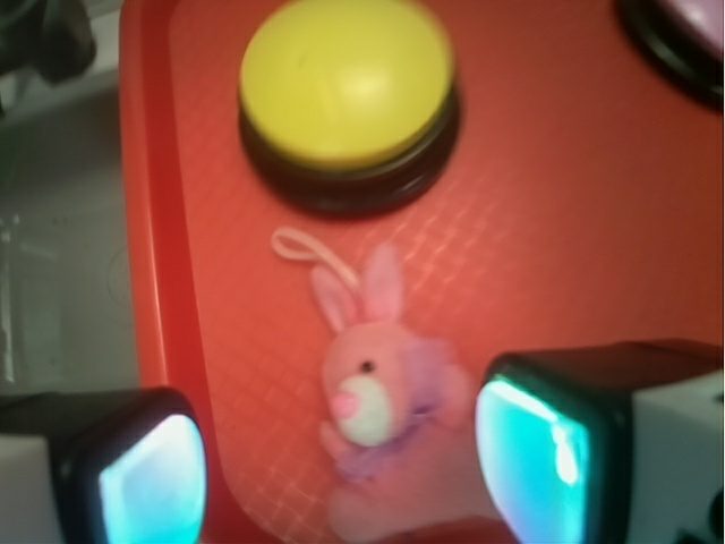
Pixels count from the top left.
Query: Check: the pink button at x=684, y=28 nearer than 10 inches to camera? Reply YES or NO.
Result: YES
Query: Which one is closer up, the bunny at x=381, y=397 or point x=188, y=223?
Result: Closer: the bunny at x=381, y=397
Query: distance camera point x=90, y=45
(in inches)
Result: It's 7.1 inches away.
Query: How far away from the viewer does the yellow button at x=346, y=85 sit, in inches?
Result: The camera is 4.5 inches from the yellow button at x=346, y=85.
Query: How far is point x=265, y=67 from me, looking through this camera, in inches?
Result: That's 4.7 inches.
Query: Given 3 inches, is point x=239, y=218 nearer the camera than that? Reply YES or NO.
Result: NO
Query: depth check: point x=17, y=240 vs point x=496, y=282, which is farther
Result: Point x=17, y=240.
